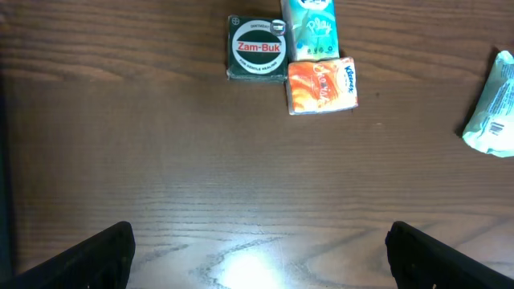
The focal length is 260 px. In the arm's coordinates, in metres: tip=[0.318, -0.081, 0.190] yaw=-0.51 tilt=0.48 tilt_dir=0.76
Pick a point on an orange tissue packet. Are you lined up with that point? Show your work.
Orange tissue packet: at (322, 81)
Spot straight below the gripper: (230, 174)
Error right in the image ≈ 0.092 m
Error up in the image ≈ 0.101 m
Image right, in the arm's axes = (cos(yaw), sin(yaw)) = (cos(-0.51), sin(-0.51)) = (0.873, -0.488)
Image up, in the arm's axes = (-sin(yaw), cos(yaw)) = (0.488, 0.873)
Move = error right × image right + error up × image up = 0.092 × (0.873, -0.488) + 0.101 × (0.488, 0.873) = (0.130, 0.043) m
New position = tip + move = (0.318, -0.081) + (0.130, 0.043) = (0.448, -0.038) m
Distance to move = √(0.130² + 0.043²) = 0.137 m
Lined up (within 0.02 m)? 0.137 ≥ 0.02, so no
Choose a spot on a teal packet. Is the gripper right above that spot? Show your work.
Teal packet: at (309, 14)
Spot straight below the gripper: (230, 174)
Error right in the image ≈ 0.076 m
Error up in the image ≈ 0.169 m
Image right, in the arm's axes = (cos(yaw), sin(yaw)) = (cos(-0.51), sin(-0.51)) = (0.873, -0.488)
Image up, in the arm's axes = (-sin(yaw), cos(yaw)) = (0.488, 0.873)
Move = error right × image right + error up × image up = 0.076 × (0.873, -0.488) + 0.169 × (0.488, 0.873) = (0.149, 0.110) m
New position = tip + move = (0.318, -0.081) + (0.149, 0.110) = (0.467, 0.029) m
Distance to move = √(0.149² + 0.110²) = 0.185 m
Lined up (within 0.02 m)? 0.185 ≥ 0.02, so no
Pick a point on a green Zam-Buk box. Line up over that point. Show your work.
Green Zam-Buk box: at (258, 57)
Spot straight below the gripper: (230, 174)
Error right in the image ≈ 0.025 m
Error up in the image ≈ 0.125 m
Image right, in the arm's axes = (cos(yaw), sin(yaw)) = (cos(-0.51), sin(-0.51)) = (0.873, -0.488)
Image up, in the arm's axes = (-sin(yaw), cos(yaw)) = (0.488, 0.873)
Move = error right × image right + error up × image up = 0.025 × (0.873, -0.488) + 0.125 × (0.488, 0.873) = (0.083, 0.097) m
New position = tip + move = (0.318, -0.081) + (0.083, 0.097) = (0.401, 0.016) m
Distance to move = √(0.083² + 0.097²) = 0.128 m
Lined up to begin with (within 0.02 m)? 0.128 ≥ 0.02, so no
